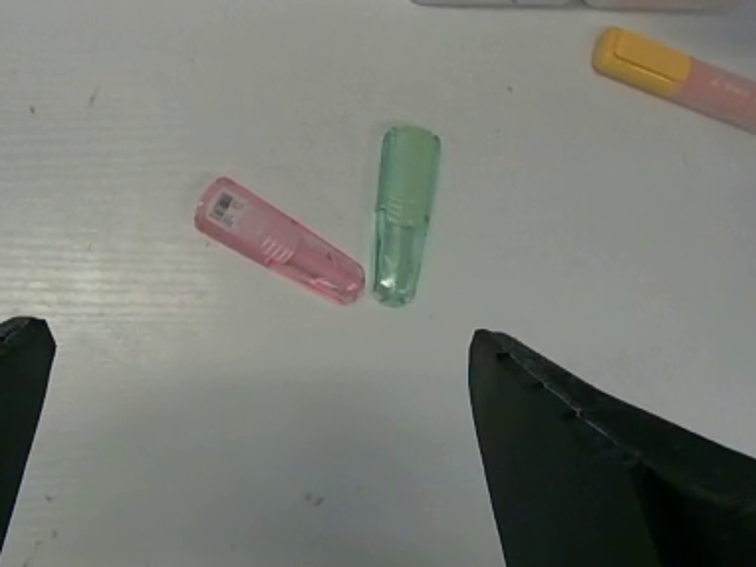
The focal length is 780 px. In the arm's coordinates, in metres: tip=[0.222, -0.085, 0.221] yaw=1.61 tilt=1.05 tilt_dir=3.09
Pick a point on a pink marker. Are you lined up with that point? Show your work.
Pink marker: at (235, 219)
Spot straight below the gripper: (201, 367)
Offset right in the image ≈ 0.013 m
Offset up in the image ≈ 0.067 m
Image right, in the arm's axes = (cos(yaw), sin(yaw)) = (cos(1.61), sin(1.61)) = (-0.039, 0.999)
Image up, in the arm's axes = (-sin(yaw), cos(yaw)) = (-0.999, -0.039)
Move = offset right * image right + offset up * image up = 0.013 * (-0.039, 0.999) + 0.067 * (-0.999, -0.039) = (-0.067, 0.010) m
Target = tip + move = (0.222, -0.085) + (-0.067, 0.010) = (0.155, -0.075) m
Length of the move = sqrt((-0.067)^2 + 0.010^2) = 0.068 m
Lined up (within 0.02 m)? 0.068 >= 0.02, so no
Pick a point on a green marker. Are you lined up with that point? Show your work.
Green marker: at (411, 149)
Spot straight below the gripper: (201, 367)
Offset right in the image ≈ 0.095 m
Offset up in the image ≈ 0.102 m
Image right, in the arm's axes = (cos(yaw), sin(yaw)) = (cos(1.61), sin(1.61)) = (-0.039, 0.999)
Image up, in the arm's axes = (-sin(yaw), cos(yaw)) = (-0.999, -0.039)
Move = offset right * image right + offset up * image up = 0.095 * (-0.039, 0.999) + 0.102 * (-0.999, -0.039) = (-0.106, 0.091) m
Target = tip + move = (0.222, -0.085) + (-0.106, 0.091) = (0.116, 0.006) m
Length of the move = sqrt((-0.106)^2 + 0.091^2) = 0.140 m
Lined up (within 0.02 m)? 0.140 >= 0.02, so no
